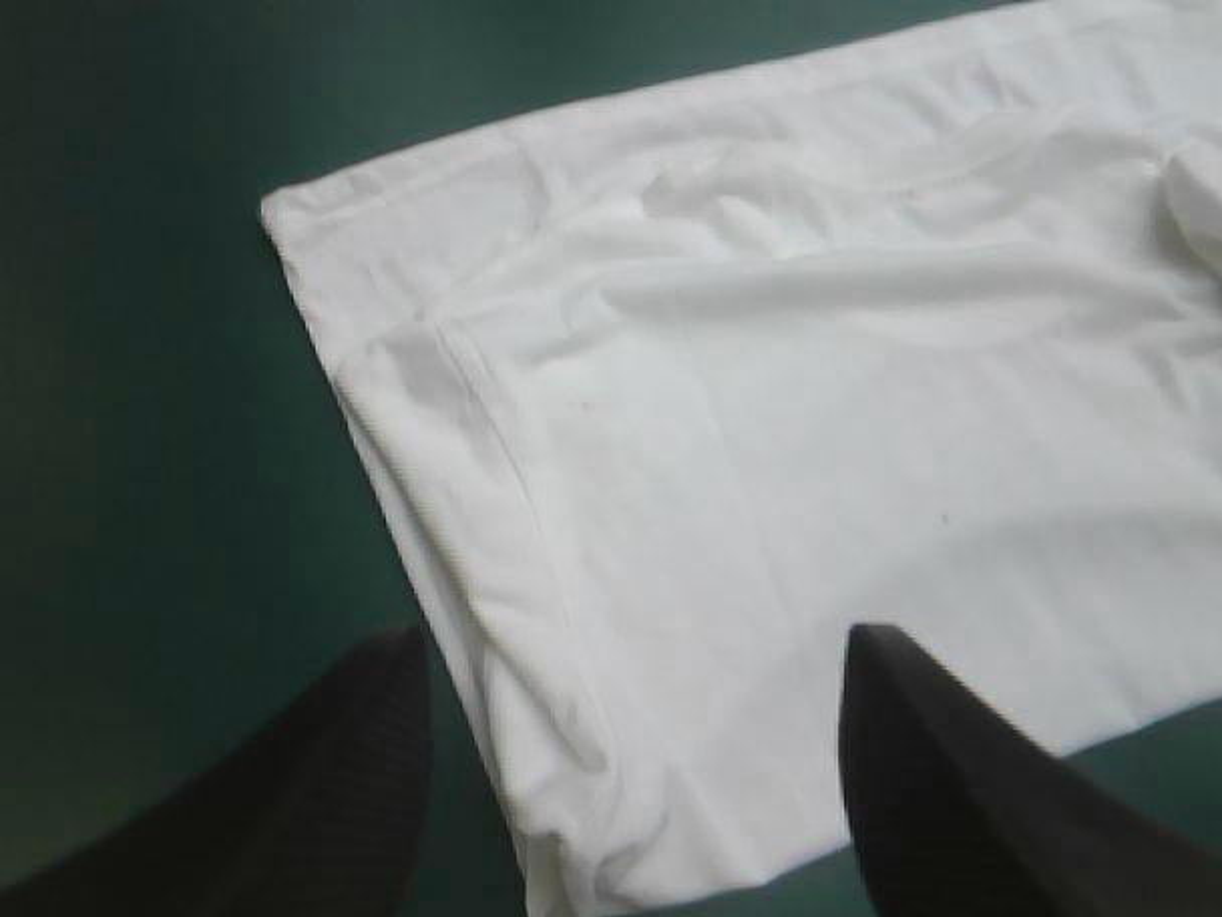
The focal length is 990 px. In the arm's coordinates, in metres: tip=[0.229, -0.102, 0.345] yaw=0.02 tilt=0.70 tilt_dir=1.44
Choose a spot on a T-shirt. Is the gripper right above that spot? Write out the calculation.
T-shirt: at (845, 443)
Where the gripper would land: (561, 746)
Gap right in the image ≈ 0.121 m
Gap up in the image ≈ 0.120 m
Image right, in the arm's axes = (cos(yaw), sin(yaw)) = (cos(0.02), sin(0.02)) = (1.000, 0.020)
Image up, in the arm's axes = (-sin(yaw), cos(yaw)) = (-0.020, 1.000)
Move = gap right * image right + gap up * image up = 0.121 * (1.000, 0.020) + 0.120 * (-0.020, 1.000) = (0.119, 0.122) m
Goal = tip + move = (0.229, -0.102) + (0.119, 0.122) = (0.348, 0.020) m
Distance to move = sqrt(0.119^2 + 0.122^2) = 0.170 m
Lined up (within 0.02 m)? 0.170 >= 0.02, so no
